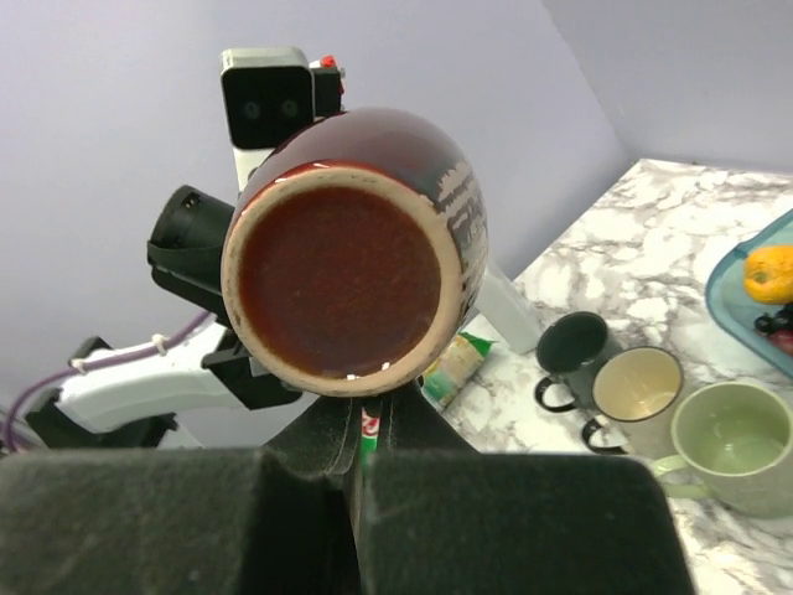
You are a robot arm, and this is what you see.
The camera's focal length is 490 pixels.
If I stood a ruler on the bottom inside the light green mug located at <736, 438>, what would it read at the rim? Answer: 3.4 inches
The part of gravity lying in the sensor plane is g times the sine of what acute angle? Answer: 64 degrees
